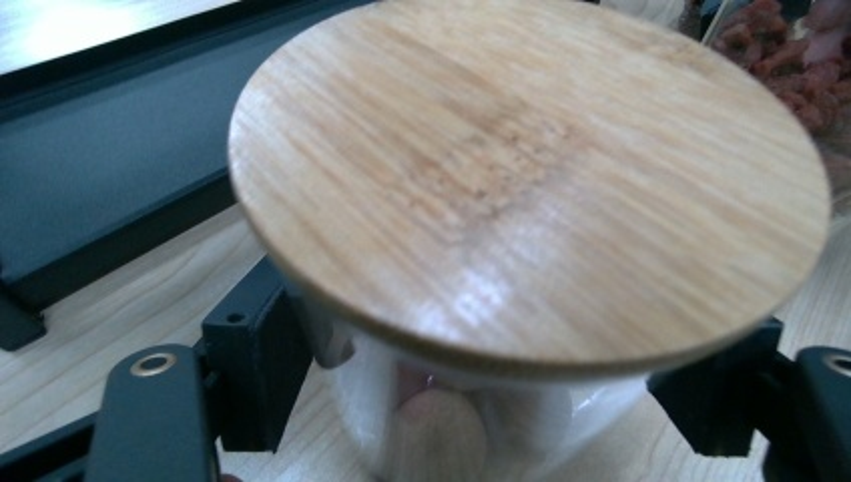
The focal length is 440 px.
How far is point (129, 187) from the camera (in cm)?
14.4
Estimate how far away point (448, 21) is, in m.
0.06
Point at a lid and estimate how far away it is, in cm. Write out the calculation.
Pixel: (532, 181)
Endpoints: (235, 188), (827, 188)
Span in the image = 827 - 235 = 592 px
Actual span: about 5.9 cm
Depth = focal length * actual span / span in the image = 440 * 5.9 / 592 = 4.4 cm
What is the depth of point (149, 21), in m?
0.25
